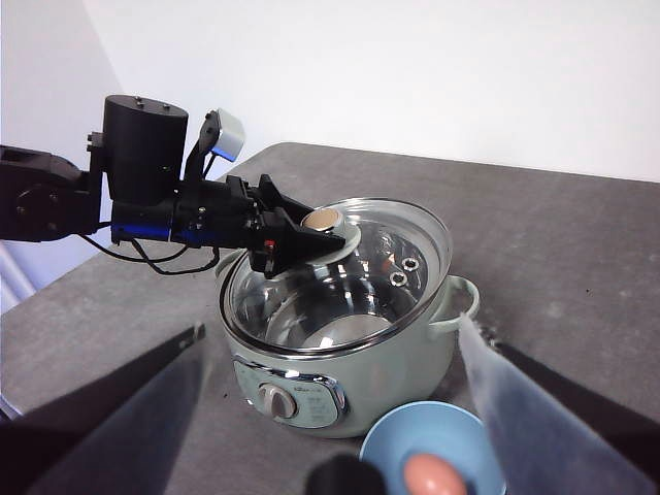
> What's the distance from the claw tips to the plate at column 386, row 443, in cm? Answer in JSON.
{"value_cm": 32.6}
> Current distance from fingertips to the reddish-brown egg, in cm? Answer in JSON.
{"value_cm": 31.5}
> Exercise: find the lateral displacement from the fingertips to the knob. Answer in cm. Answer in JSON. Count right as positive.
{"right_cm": -1.4}
